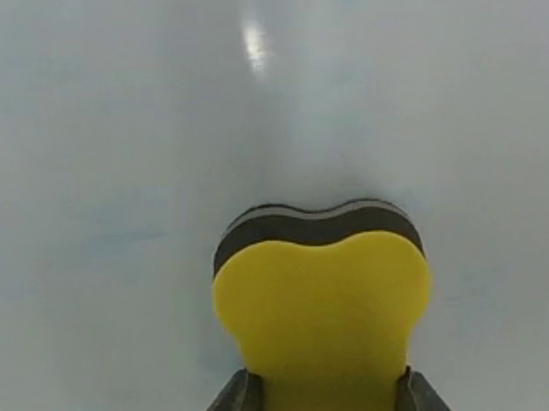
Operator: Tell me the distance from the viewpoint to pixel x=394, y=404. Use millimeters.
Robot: about 138mm
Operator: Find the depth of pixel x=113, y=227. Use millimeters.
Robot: about 162mm
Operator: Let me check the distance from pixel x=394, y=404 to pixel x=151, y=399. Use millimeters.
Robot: about 62mm
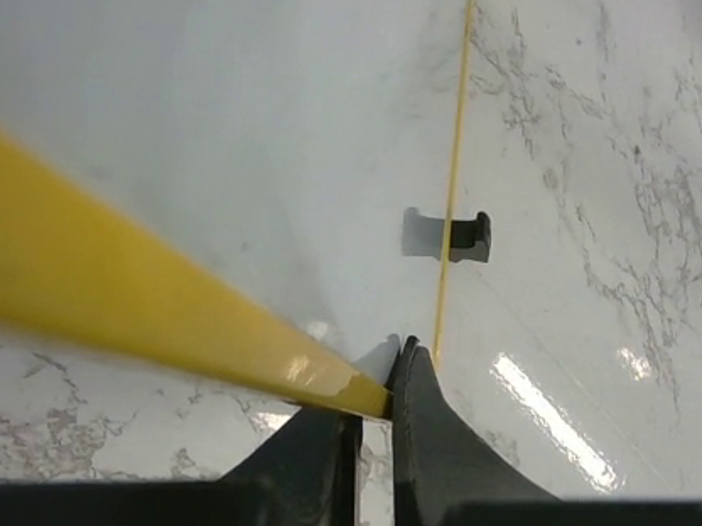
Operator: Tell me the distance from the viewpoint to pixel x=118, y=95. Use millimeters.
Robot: about 223mm
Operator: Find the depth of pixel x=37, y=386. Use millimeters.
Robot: about 202mm
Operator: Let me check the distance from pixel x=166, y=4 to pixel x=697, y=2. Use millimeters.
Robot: about 437mm
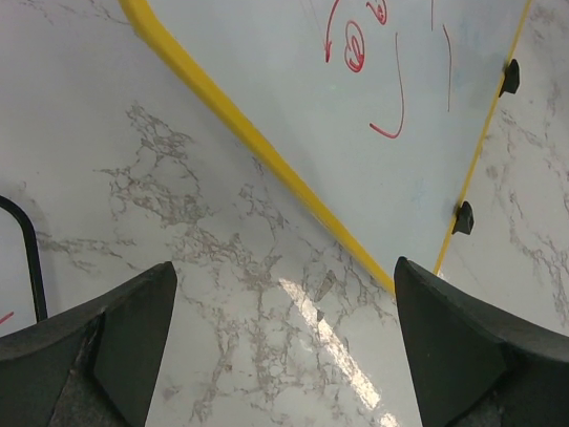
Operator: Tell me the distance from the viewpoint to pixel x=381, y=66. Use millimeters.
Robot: about 211mm
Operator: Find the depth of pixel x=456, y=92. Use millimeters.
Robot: about 286mm
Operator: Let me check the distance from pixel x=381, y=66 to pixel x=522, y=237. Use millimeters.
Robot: about 247mm
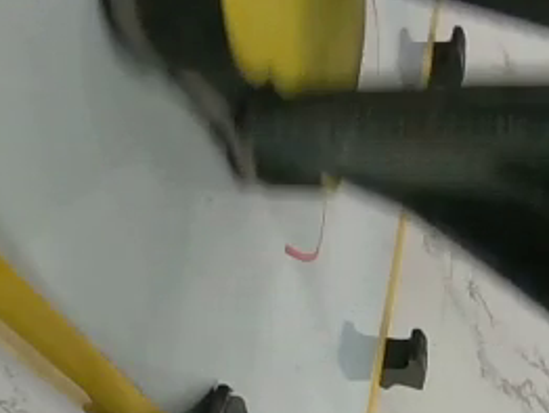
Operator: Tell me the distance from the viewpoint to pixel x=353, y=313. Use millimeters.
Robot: about 263mm
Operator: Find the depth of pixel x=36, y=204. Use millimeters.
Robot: about 90mm
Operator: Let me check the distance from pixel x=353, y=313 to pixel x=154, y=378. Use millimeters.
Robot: about 151mm
